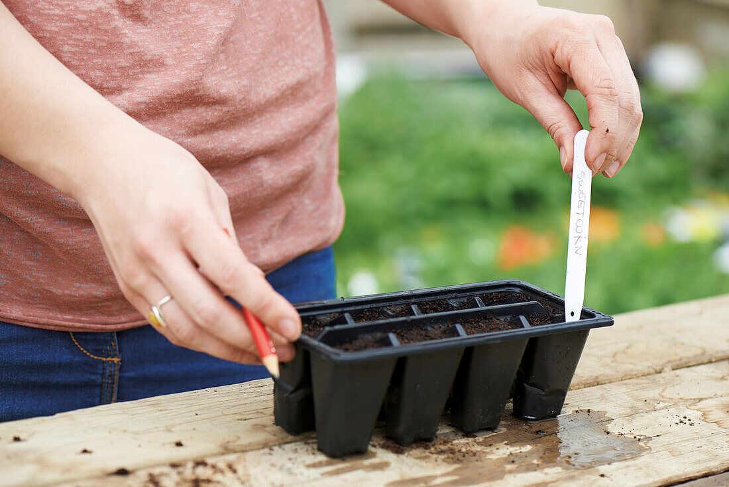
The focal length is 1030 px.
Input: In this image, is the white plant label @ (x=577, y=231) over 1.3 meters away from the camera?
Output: no
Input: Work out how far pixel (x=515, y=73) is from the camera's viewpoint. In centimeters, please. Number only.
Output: 71.3
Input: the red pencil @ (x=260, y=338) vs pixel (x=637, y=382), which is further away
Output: pixel (x=637, y=382)
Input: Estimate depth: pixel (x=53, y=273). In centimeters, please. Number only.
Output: 70.1
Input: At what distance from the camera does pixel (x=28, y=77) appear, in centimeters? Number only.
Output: 55.4
